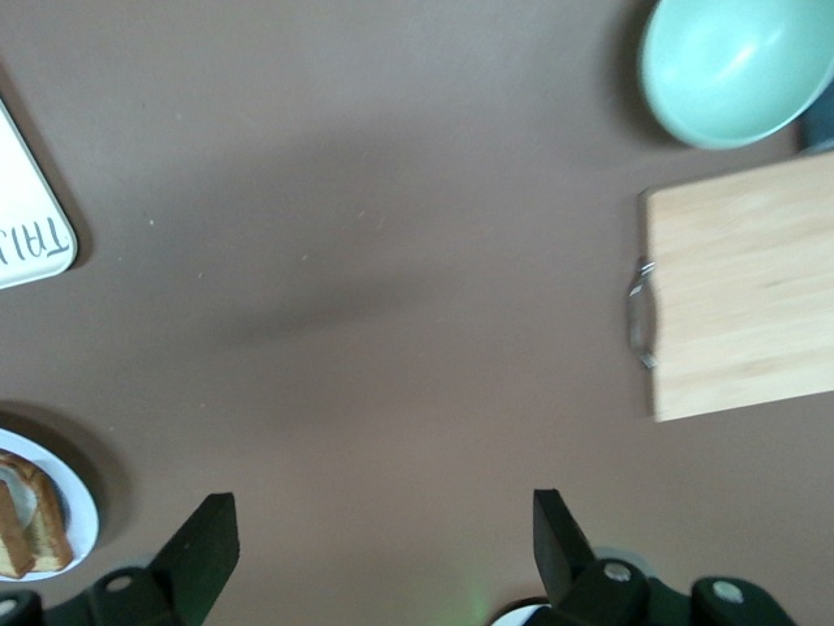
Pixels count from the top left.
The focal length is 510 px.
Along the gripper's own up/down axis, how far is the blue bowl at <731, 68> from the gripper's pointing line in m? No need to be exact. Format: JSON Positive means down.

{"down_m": -0.22}

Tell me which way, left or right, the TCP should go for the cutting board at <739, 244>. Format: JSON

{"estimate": "right"}

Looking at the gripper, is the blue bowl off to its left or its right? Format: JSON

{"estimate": "right"}

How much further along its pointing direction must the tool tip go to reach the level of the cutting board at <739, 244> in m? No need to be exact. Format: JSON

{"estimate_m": 0.28}

